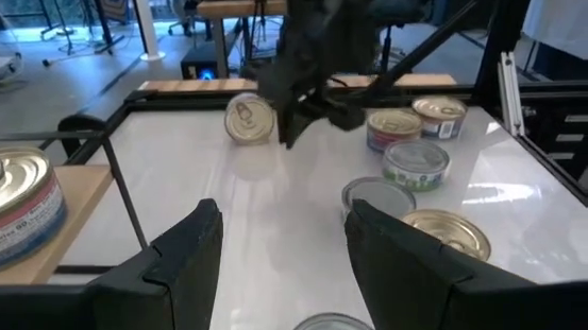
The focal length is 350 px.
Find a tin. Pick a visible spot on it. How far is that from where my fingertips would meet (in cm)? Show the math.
Where the fingertips would meet: pixel (283, 218), depth ~ 11.0 cm
Tin: pixel (250, 120), depth ~ 60.7 cm
Ahead = object depth - fingertip depth = 60.7 - 11.0 = 49.7 cm
Right of the fingertips ~ -1.2 cm
Down from the fingertips ~ -8.6 cm
Distance = sqrt(ahead**2 + right**2 + down**2) = sqrt(49.7**2 + (-1.2)**2 + (-8.6)**2) = 50.5 cm
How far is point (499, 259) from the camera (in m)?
0.373
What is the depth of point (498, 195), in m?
0.456
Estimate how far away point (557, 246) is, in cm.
38.1
